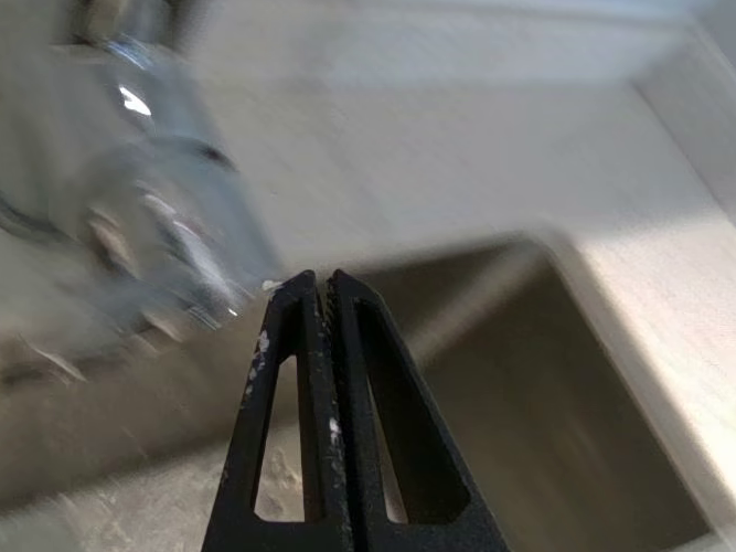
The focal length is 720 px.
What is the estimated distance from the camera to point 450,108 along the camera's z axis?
396 millimetres

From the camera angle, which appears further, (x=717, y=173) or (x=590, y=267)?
(x=717, y=173)

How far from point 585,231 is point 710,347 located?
0.291 ft

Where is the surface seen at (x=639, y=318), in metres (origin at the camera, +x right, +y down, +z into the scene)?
(0.133, 0.022, 0.379)

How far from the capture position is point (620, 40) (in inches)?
18.39

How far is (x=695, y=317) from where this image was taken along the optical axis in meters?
0.41

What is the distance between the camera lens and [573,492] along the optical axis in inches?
15.66

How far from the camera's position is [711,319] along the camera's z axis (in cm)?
41.7

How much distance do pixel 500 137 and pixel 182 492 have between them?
0.29 m

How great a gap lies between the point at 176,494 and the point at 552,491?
0.23 m

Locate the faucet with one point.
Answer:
(127, 190)

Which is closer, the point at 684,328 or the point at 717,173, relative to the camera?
the point at 684,328

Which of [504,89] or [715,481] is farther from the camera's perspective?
[504,89]

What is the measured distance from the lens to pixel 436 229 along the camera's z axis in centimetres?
33.9

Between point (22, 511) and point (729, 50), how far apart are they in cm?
51.5

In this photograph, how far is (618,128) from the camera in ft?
1.58

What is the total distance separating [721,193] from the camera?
1.650 feet

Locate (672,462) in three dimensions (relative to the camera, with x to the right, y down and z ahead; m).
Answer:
(0.144, 0.090, 0.363)
